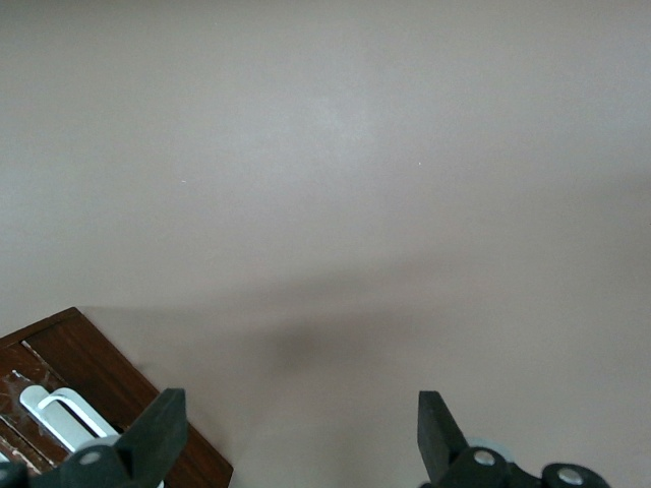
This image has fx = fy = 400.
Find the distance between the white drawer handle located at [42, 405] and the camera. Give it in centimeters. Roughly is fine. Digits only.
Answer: 42
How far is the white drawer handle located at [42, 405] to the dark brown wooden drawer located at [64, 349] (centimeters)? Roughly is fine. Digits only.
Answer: 10
